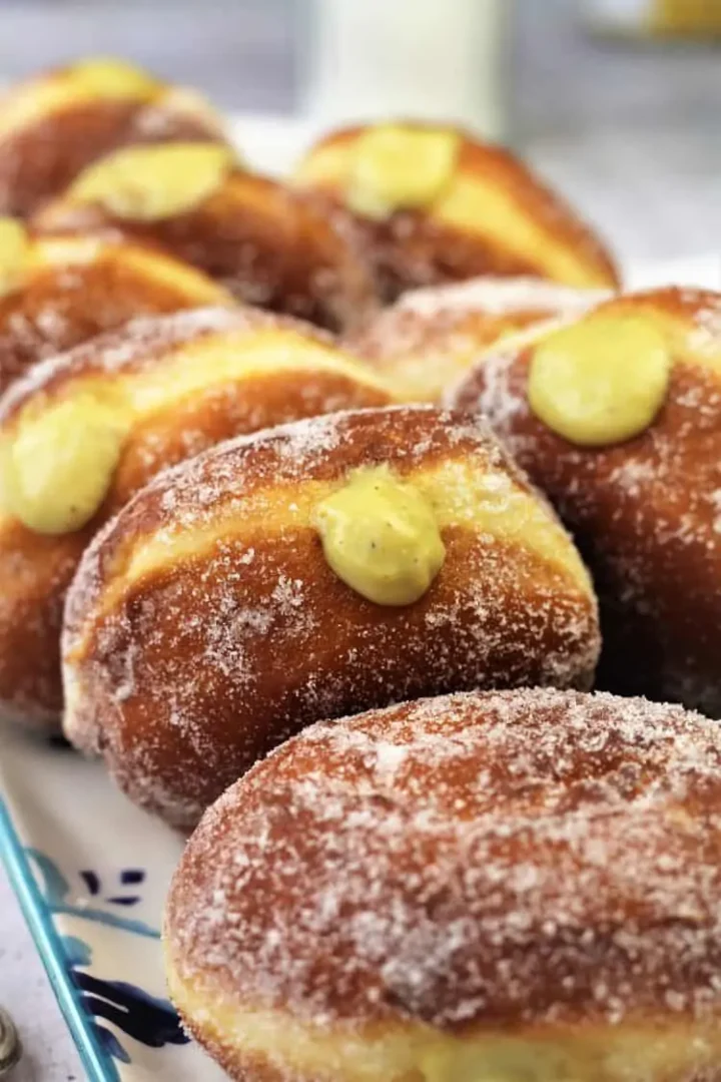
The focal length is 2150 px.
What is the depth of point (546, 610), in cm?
34.9
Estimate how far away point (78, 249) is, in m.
0.456
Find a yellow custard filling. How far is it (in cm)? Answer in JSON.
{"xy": [154, 178], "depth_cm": 50.6}
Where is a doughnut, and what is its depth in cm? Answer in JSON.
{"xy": [313, 596], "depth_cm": 34.1}
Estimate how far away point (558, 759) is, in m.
0.309
